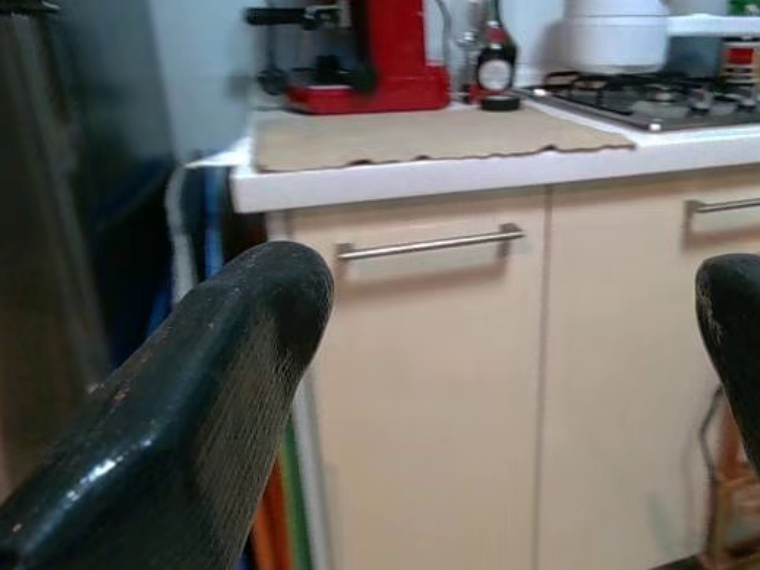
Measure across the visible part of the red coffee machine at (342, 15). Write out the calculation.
True size ≈ 28.7 cm
Endpoints: (246, 19), (422, 12)
Size in pixels = √((422 - 246)² + (19 - 12)²) = 176 px
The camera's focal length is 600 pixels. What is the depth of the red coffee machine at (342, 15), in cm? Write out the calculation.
Depth = focal length × true size / size in pixels = 600 × 28.7 / 176 = 97.8 cm
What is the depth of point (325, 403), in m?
0.698
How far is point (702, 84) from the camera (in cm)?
100.8
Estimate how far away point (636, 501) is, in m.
0.912
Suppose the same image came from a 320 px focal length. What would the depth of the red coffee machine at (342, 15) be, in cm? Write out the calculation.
Depth = focal length × true size / size in pixels = 320 × 28.7 / 176 = 52.2 cm
